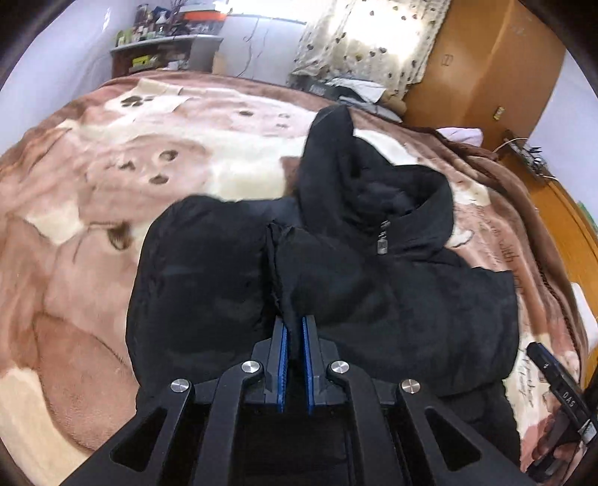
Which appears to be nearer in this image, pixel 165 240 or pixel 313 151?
pixel 165 240

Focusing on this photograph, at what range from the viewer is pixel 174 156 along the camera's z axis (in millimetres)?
330

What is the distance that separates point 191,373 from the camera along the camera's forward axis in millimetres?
132

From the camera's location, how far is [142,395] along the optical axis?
0.402 ft

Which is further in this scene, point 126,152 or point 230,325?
point 126,152

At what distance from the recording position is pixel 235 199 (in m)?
0.307

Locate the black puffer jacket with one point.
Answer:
(355, 269)

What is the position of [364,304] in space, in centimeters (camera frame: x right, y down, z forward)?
(4.9, 3.0, 16.1)

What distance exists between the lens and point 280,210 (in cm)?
27.3

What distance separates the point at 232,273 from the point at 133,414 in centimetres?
16.1

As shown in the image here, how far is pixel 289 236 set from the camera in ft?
0.524

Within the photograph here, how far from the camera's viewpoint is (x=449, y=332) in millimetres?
167

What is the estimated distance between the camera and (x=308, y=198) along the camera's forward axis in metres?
0.281

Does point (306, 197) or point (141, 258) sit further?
point (306, 197)

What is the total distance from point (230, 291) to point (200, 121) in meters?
0.479

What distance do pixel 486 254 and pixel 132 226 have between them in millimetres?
694

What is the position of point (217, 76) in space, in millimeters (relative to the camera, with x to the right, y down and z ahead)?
(-332, -789, 702)

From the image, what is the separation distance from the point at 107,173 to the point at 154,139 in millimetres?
134
